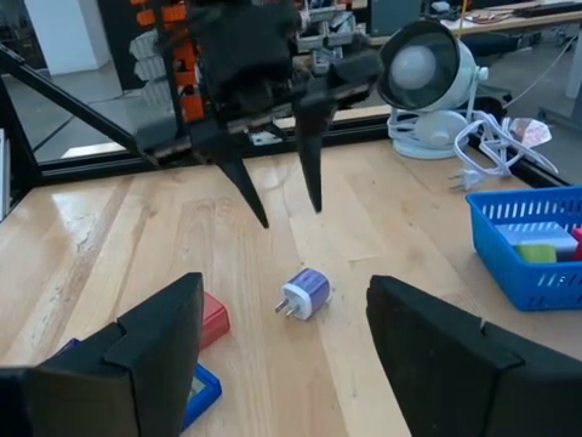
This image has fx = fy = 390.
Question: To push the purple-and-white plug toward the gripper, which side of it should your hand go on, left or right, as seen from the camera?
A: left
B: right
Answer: B: right

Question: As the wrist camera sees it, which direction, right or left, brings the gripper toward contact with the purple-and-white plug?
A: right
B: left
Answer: A: right

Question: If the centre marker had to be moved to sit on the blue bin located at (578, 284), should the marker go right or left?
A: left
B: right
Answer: B: right

